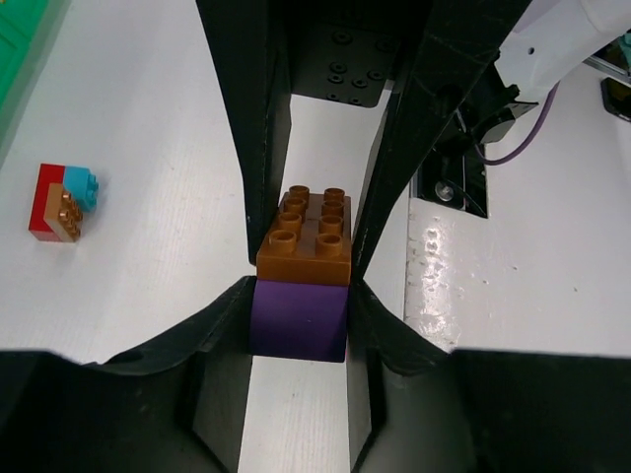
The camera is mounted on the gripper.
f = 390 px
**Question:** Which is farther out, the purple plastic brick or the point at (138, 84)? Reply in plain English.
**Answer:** I'd go with the point at (138, 84).

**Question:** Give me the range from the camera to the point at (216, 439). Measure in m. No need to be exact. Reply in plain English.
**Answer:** Depth: 0.09 m.

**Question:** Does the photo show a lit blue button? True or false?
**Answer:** False

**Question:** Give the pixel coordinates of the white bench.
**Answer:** (148, 148)

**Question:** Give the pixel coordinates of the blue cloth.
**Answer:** I don't see the blue cloth anywhere in the frame.

